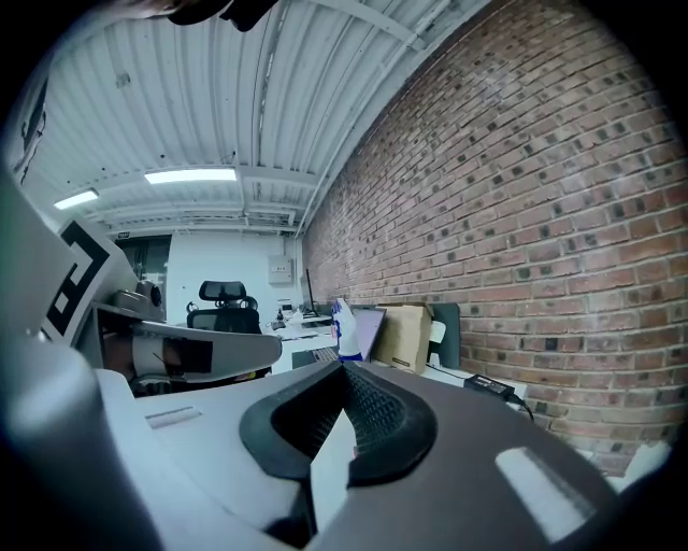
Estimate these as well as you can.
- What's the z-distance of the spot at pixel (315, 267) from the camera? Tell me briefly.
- About 247 centimeters.
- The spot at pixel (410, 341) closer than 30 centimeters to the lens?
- no
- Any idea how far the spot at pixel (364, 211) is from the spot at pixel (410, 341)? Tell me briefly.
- Roughly 102 centimeters in a straight line.
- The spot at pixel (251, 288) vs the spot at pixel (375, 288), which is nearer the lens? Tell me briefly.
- The spot at pixel (375, 288) is the nearer one.
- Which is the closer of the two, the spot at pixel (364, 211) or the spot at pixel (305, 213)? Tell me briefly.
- Closer: the spot at pixel (364, 211)
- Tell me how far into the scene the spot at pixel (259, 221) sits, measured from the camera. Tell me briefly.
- Roughly 294 centimeters.
